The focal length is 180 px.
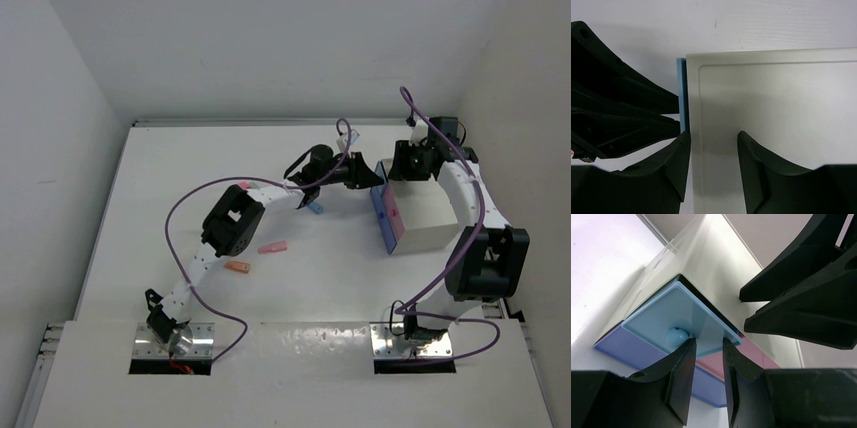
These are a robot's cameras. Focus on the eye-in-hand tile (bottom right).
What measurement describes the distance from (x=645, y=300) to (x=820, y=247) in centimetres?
14.7

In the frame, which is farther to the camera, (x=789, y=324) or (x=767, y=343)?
(x=767, y=343)

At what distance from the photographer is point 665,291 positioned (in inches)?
4.48

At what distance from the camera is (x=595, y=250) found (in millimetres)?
247

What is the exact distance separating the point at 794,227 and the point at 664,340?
40.7cm

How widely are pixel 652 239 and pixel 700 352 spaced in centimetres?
29.3

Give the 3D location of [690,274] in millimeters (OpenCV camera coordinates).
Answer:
(-16, -32, 118)

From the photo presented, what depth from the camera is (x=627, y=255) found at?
11.34 inches

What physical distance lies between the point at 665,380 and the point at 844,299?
118mm

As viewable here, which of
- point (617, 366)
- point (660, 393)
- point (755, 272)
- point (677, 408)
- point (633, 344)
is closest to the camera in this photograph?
point (660, 393)

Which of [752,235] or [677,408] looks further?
[752,235]

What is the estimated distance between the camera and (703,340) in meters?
0.15

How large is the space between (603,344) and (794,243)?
8.46 inches

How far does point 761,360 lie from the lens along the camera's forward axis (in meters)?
0.18

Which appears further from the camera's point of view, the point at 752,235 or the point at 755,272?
the point at 752,235

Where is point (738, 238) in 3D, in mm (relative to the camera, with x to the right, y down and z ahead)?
(34, -117, 247)

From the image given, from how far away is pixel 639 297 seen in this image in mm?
160

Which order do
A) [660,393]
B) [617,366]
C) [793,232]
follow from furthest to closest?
[793,232], [617,366], [660,393]

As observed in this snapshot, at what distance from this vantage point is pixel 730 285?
0.17 metres

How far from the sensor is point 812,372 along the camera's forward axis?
0.03 meters

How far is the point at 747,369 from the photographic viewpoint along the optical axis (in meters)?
0.08

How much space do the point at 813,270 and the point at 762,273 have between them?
0.04m

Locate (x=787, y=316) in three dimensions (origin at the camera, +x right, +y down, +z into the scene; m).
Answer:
(0.054, -0.003, 0.128)
